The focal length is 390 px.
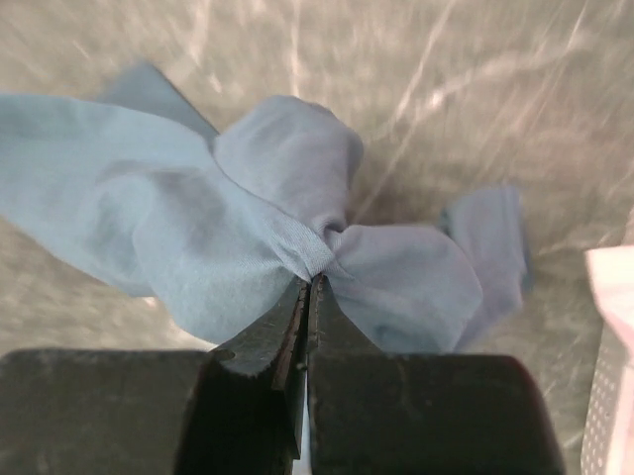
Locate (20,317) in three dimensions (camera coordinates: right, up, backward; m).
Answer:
(-0.353, -0.094, -0.447)

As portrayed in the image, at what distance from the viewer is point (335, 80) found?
15.67 inches

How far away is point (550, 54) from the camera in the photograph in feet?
1.195

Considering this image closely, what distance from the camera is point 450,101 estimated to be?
1.239 feet

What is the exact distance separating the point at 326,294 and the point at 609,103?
1.237 feet

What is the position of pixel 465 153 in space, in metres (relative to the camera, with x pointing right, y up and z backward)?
(0.135, 0.079, -0.373)

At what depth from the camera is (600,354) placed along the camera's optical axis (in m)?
0.331

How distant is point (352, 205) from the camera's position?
0.388 meters

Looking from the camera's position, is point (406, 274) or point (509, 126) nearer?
point (406, 274)

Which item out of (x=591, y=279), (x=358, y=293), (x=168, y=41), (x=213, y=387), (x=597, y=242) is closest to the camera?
(x=213, y=387)

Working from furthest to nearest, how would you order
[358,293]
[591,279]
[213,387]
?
[591,279] > [358,293] > [213,387]

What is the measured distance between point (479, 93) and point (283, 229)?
0.295 meters

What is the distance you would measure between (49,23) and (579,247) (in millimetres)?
631

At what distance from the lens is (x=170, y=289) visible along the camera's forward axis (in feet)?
0.650

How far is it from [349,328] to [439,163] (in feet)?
1.037

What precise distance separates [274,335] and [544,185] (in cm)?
35.4

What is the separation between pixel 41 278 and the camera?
44.5 centimetres

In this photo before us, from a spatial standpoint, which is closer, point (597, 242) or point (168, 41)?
point (597, 242)

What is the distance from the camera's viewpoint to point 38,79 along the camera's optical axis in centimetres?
46.0

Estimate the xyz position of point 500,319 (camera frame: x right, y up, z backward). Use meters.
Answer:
(0.160, -0.076, -0.352)

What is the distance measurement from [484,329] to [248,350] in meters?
0.320

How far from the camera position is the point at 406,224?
1.241ft
